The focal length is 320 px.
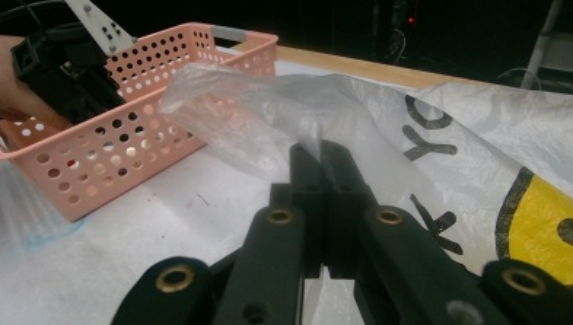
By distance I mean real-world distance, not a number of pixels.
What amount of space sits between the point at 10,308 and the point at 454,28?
1.85m

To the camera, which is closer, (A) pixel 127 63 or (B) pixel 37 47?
(B) pixel 37 47

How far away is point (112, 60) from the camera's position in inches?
17.71

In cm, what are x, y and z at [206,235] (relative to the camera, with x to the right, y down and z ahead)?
(-6.5, 5.9, 25.7)

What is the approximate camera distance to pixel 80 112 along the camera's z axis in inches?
12.16

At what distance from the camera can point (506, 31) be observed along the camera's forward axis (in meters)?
1.35

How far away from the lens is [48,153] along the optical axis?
250 millimetres

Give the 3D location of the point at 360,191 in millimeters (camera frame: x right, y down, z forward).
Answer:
(19, 7, 79)

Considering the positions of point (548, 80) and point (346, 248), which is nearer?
point (346, 248)

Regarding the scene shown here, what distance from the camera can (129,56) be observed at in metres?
0.46

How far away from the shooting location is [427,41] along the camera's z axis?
1.70 metres

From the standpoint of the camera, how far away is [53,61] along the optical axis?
284 millimetres

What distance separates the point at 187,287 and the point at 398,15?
6.457 ft

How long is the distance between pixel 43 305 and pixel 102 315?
5.0 centimetres

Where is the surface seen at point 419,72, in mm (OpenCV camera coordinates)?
(204, -139, 480)

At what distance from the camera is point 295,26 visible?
4.825 feet

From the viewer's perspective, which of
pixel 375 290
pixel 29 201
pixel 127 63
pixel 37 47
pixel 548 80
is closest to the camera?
pixel 375 290

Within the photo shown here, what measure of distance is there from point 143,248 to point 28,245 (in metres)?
0.11

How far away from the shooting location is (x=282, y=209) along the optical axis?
0.249 ft

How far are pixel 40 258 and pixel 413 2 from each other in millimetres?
1926

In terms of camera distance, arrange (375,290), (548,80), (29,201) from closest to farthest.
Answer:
(375,290) < (29,201) < (548,80)

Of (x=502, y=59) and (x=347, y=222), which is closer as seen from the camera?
(x=347, y=222)

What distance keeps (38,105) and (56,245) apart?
13.4 cm
